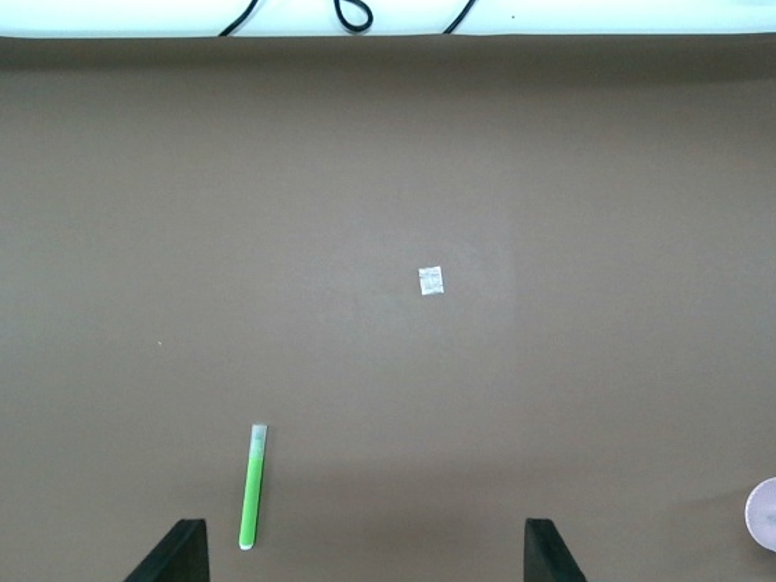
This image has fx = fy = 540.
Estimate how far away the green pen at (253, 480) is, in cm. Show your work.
Physical size ≈ 13.4 cm
Edges: (246, 549), (260, 424)
Size in pixels = √((260 - 246)² + (549 - 424)²) = 126 px
Distance from the camera = focal length × physical size / size in pixels = 540 × 13.4 / 126 = 57.4 cm
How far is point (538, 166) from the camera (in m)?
0.59
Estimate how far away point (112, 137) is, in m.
0.58
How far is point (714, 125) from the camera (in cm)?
59.4
